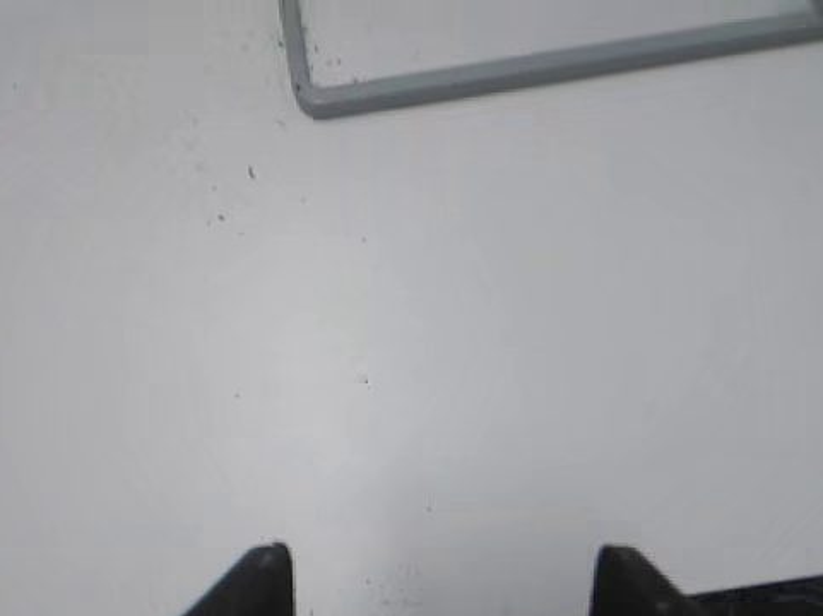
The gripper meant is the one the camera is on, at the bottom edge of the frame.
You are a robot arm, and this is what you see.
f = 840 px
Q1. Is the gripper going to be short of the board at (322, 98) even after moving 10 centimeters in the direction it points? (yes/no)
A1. Yes

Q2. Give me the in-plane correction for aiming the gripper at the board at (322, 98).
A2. To face the board at (322, 98) head-on, the hand should translate 4.6 centimeters to the left and 6.2 centimeters up.

